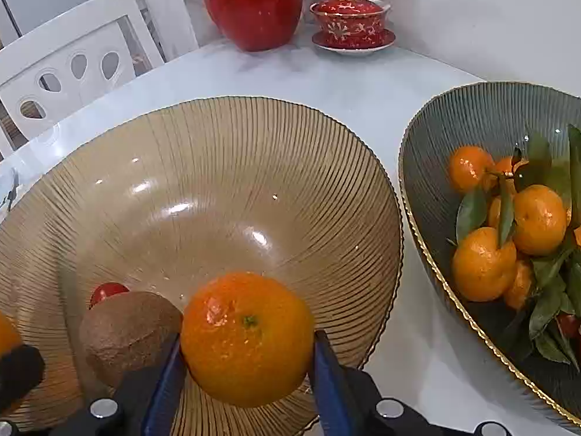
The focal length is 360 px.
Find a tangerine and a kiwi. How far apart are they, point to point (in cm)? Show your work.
Tangerine: at (248, 338), depth ≈ 10.0 cm
Kiwi: at (128, 337), depth ≈ 17.0 cm
Difference in the image plane ≈ 6.2 cm
Depth difference = 17.0 − 10.0 = 7.0 cm
Distance = √(difference in the image plane² + depth difference²) = √(6.2² + 7.0²) = 9.4 cm
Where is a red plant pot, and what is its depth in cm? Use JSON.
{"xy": [255, 16], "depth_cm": 44.5}
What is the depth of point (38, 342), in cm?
21.2
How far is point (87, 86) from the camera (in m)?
0.598
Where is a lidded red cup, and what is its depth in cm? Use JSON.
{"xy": [353, 17], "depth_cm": 36.5}
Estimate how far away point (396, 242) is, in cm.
15.2
